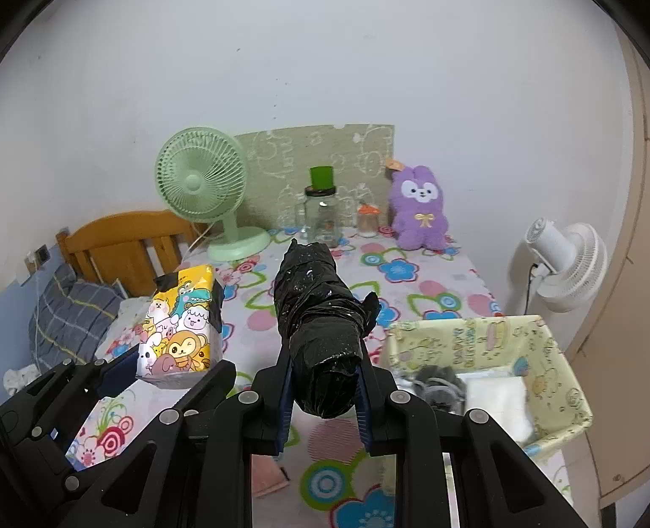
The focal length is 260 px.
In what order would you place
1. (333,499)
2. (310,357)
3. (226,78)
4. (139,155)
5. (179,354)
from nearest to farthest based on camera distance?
(310,357)
(179,354)
(333,499)
(226,78)
(139,155)

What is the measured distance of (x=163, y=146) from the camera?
42.4 cm

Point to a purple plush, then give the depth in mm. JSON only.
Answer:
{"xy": [420, 212], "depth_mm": 559}

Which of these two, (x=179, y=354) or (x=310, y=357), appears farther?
(x=179, y=354)

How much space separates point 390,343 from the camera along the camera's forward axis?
221mm

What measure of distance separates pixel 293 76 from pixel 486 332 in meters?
0.673

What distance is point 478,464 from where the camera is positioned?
43mm

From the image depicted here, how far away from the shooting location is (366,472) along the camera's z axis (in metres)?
0.194

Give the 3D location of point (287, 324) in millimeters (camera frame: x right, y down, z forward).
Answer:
(-18, 30, 126)

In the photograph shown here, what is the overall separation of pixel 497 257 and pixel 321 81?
29.12 inches

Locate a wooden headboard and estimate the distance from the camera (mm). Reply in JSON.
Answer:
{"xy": [126, 242], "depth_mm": 770}

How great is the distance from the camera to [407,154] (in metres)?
0.613

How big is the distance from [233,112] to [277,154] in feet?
0.589

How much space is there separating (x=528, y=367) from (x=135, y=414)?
0.512m

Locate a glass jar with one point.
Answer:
[323,217]

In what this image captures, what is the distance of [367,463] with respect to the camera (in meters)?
0.203

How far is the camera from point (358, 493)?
17.4 centimetres

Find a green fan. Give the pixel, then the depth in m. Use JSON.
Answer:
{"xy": [202, 183], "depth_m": 0.460}

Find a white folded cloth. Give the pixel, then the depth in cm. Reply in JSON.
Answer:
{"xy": [498, 398], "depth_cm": 19.3}

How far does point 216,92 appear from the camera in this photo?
1.816 ft

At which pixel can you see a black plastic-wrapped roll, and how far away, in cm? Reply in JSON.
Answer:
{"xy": [319, 318], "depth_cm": 10.8}

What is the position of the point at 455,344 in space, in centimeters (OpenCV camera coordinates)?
(14.0, 8.4, 24.5)

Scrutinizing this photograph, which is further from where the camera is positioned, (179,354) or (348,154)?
(348,154)
